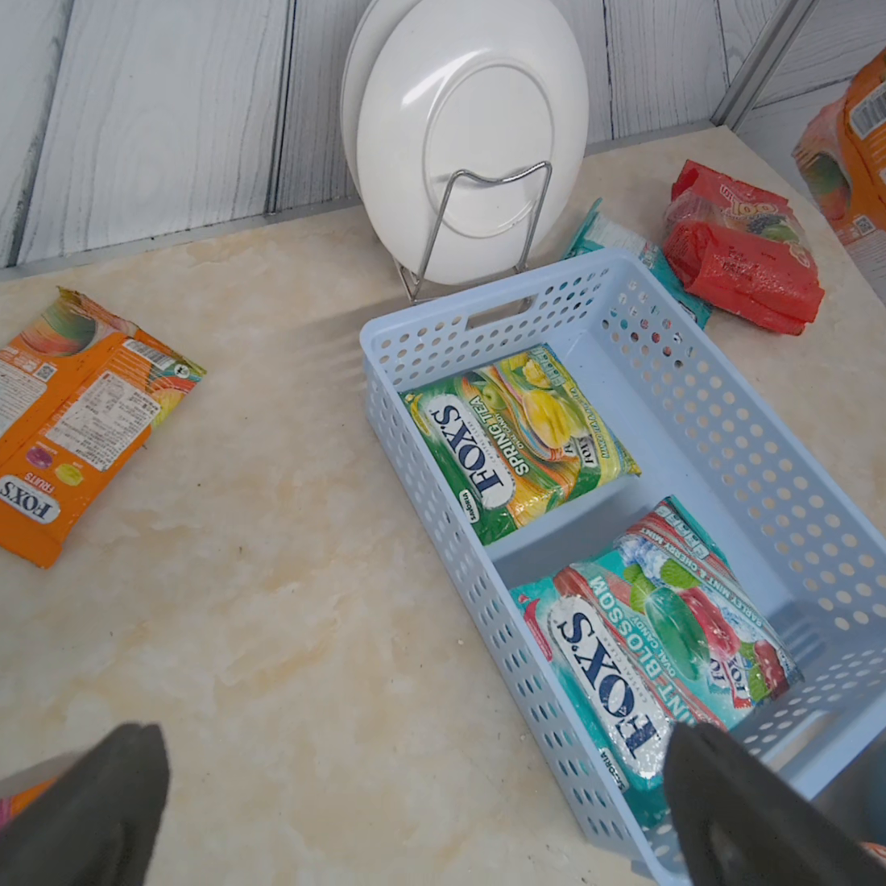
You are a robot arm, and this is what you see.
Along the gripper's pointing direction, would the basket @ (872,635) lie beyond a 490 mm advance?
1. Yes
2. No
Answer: 2
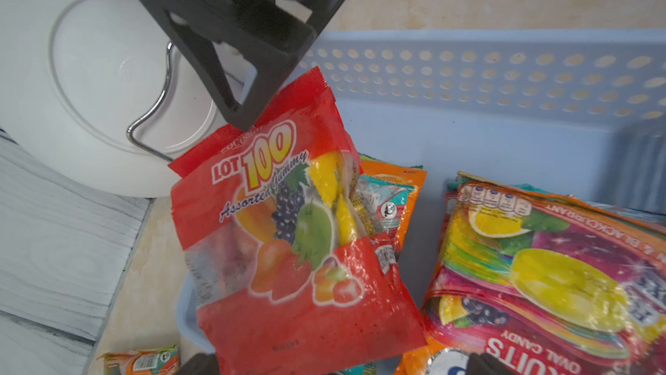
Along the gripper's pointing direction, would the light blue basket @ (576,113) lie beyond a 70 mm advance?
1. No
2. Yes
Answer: 2
